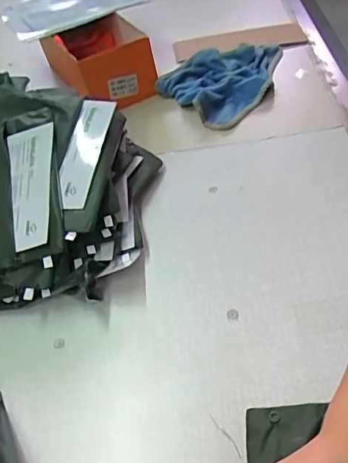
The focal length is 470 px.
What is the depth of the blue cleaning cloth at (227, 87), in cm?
98.6
